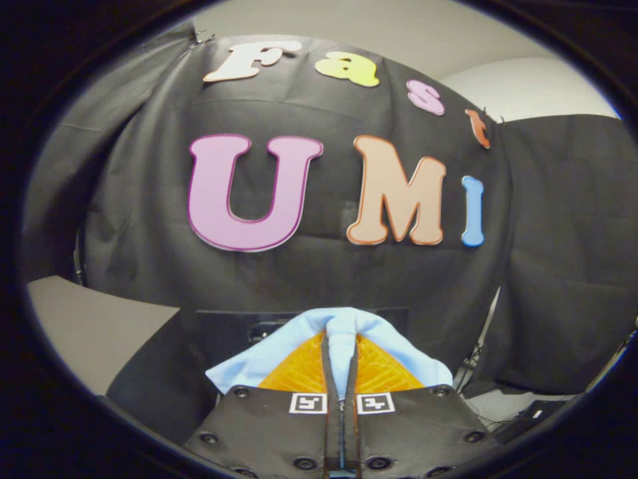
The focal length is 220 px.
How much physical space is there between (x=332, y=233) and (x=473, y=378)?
1405 millimetres

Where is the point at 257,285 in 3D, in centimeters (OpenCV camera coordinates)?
(-14.4, 11.8, 48.1)

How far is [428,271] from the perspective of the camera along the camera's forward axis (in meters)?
0.591

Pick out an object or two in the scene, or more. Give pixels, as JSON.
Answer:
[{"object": "light-blue clothes", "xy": [341, 326]}]

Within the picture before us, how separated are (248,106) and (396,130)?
43.2 cm

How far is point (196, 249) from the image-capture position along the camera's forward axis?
17.75 inches

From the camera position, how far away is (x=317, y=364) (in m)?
0.091

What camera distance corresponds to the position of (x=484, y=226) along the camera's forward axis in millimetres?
677

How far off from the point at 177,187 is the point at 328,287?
46.9cm

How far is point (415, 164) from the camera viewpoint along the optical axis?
563mm

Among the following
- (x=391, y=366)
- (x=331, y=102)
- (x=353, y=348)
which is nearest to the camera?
(x=391, y=366)

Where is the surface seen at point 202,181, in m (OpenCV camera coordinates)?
(-0.278, -0.155, 0.445)

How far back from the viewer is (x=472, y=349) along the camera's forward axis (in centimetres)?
71.5

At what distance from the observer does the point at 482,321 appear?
2.327 feet

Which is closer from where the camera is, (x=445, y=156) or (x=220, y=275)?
(x=220, y=275)

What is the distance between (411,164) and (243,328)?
0.615 metres

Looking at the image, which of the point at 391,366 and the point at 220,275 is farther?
the point at 220,275

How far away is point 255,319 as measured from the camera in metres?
0.293
